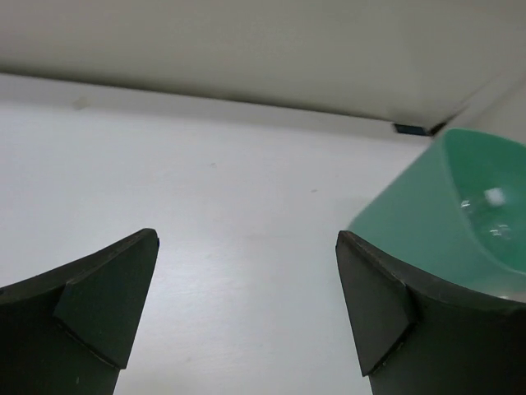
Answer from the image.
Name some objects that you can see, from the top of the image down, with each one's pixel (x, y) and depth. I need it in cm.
- black plastic part: [400, 128]; 83.7 cm
- green plastic bin: [457, 214]; 35.3 cm

